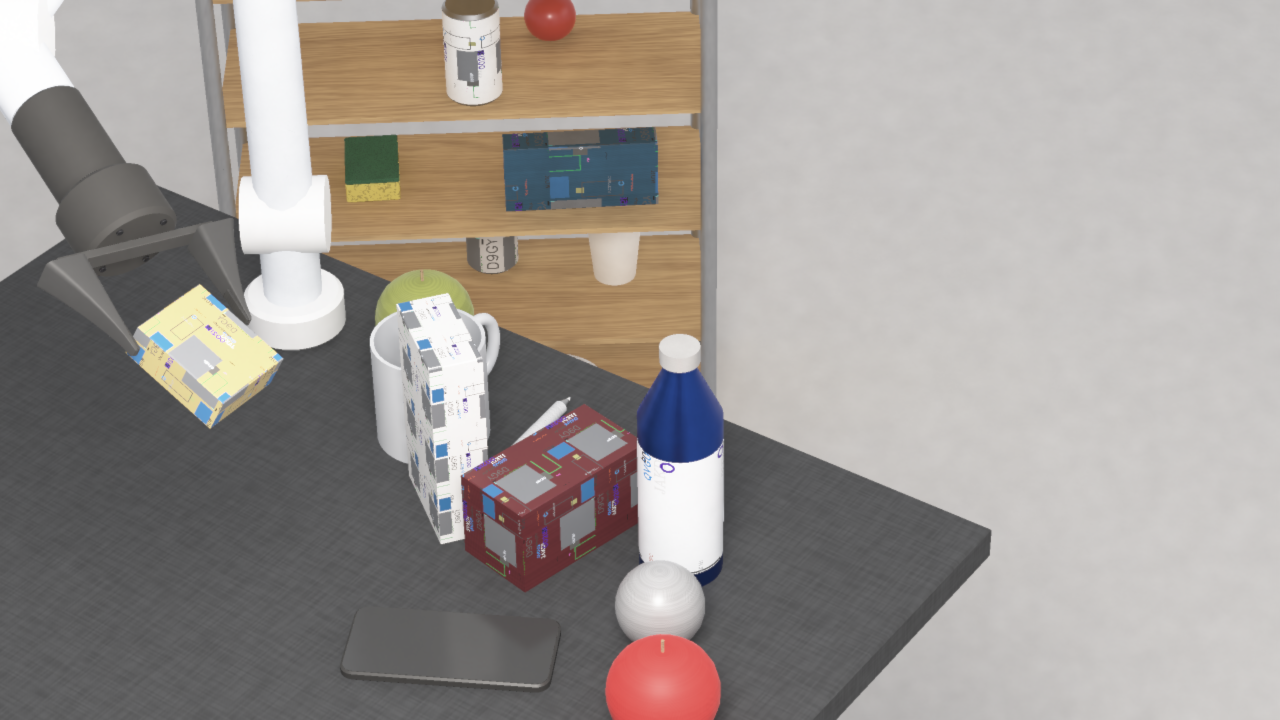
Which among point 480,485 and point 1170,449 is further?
point 1170,449

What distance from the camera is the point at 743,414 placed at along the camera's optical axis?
3.883 m

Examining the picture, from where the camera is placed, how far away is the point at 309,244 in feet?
8.159

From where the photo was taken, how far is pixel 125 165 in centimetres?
197.1

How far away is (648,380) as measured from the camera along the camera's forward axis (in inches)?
154.79

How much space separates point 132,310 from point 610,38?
119.5 centimetres

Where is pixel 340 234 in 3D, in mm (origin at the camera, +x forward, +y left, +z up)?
(3623, 360, 151)

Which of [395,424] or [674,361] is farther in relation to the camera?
[395,424]

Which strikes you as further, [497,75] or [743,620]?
[497,75]

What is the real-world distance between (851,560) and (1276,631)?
4.475 feet

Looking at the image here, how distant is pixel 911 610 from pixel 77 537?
25.54 inches

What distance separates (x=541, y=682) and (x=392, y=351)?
365mm

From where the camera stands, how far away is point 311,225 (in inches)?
97.46

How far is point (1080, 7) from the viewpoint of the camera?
15.453 feet

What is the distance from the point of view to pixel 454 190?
3697 mm

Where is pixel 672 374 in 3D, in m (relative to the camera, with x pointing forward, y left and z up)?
(2.191, -0.024, -0.011)

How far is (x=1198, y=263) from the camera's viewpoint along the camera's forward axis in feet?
13.594

